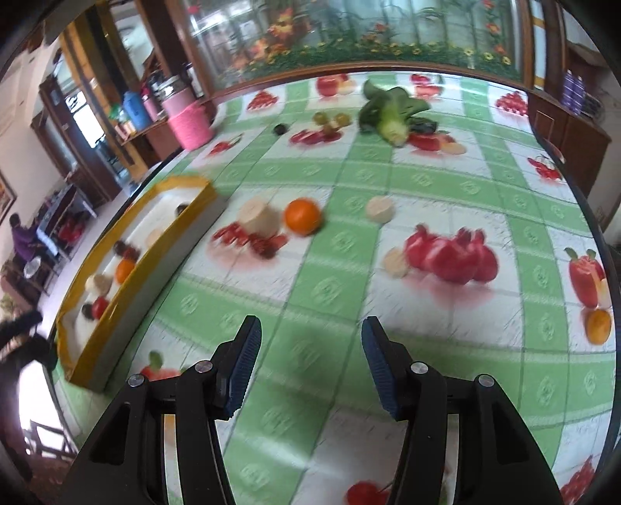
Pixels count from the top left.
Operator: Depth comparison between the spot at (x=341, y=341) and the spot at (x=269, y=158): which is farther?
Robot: The spot at (x=269, y=158).
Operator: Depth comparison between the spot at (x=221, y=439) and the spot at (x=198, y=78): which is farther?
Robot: The spot at (x=198, y=78).
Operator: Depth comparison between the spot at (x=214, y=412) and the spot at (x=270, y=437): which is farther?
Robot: The spot at (x=270, y=437).
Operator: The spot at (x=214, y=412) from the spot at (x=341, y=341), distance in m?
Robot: 0.111 metres.
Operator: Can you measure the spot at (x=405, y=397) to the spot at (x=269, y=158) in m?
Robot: 0.345 metres.
